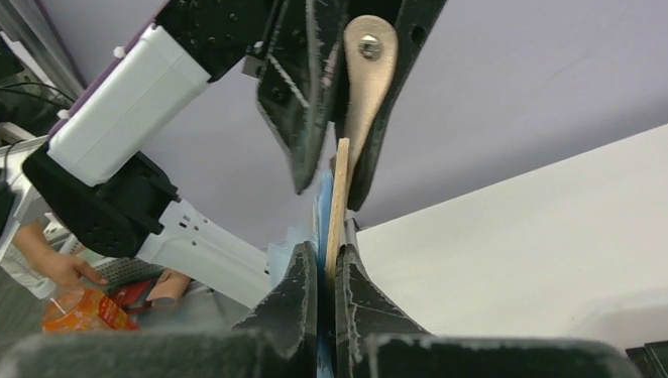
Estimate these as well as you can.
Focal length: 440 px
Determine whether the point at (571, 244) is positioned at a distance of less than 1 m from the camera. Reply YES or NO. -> YES
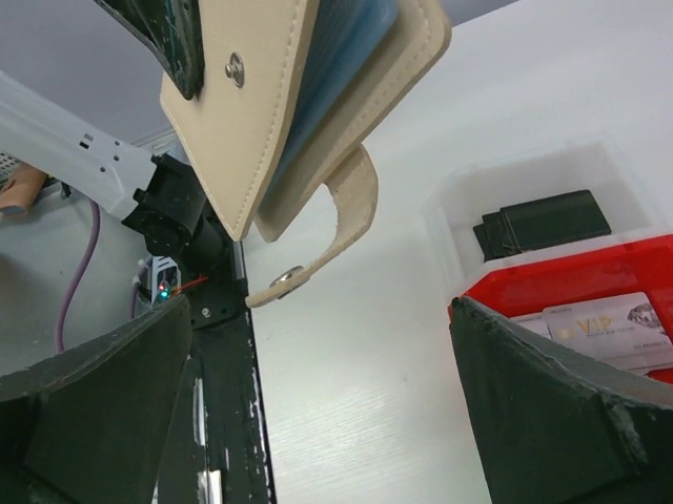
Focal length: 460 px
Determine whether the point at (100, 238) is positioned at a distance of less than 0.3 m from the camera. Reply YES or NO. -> NO
